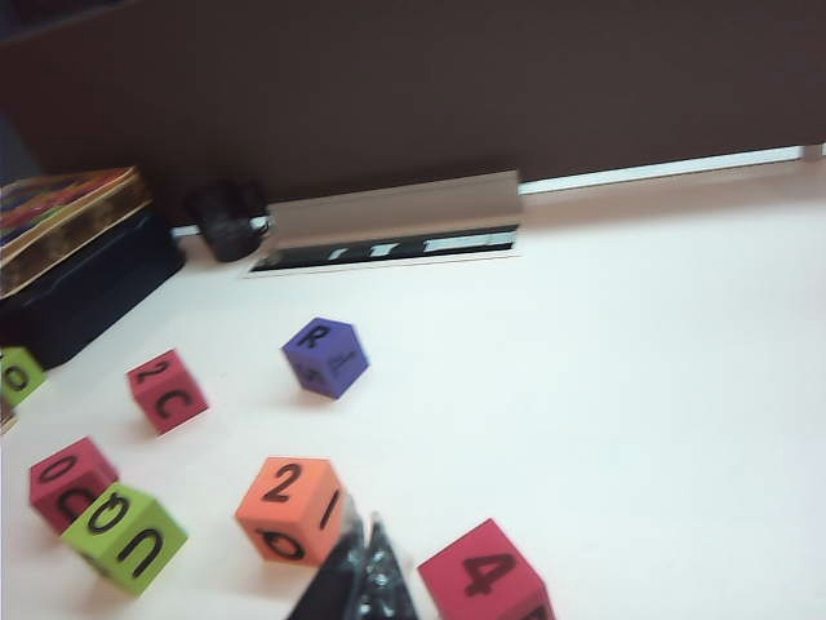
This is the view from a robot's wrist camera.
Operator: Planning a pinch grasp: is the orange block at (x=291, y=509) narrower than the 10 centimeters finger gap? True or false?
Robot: True
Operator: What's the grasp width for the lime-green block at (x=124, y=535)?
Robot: 6.9 centimeters
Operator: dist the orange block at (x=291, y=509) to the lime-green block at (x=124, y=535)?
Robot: 12.5 centimeters
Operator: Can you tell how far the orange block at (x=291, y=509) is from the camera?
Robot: 37.9 centimeters
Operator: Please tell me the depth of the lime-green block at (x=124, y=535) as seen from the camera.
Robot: 40.4 centimeters
